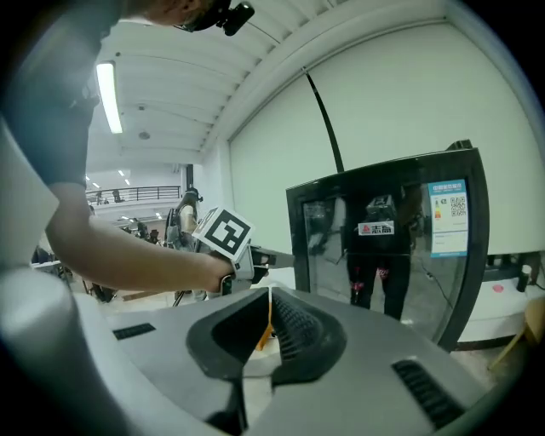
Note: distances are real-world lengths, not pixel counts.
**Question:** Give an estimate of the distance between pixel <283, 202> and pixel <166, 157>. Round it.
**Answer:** 272 centimeters

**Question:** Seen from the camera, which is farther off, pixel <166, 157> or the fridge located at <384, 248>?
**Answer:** pixel <166, 157>

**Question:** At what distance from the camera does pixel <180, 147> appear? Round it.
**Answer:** 221 centimeters

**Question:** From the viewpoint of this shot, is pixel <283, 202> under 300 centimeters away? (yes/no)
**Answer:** yes

